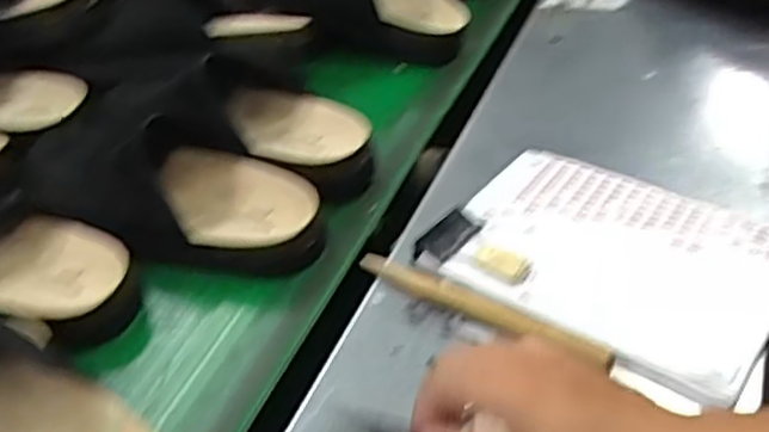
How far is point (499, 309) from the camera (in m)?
0.49
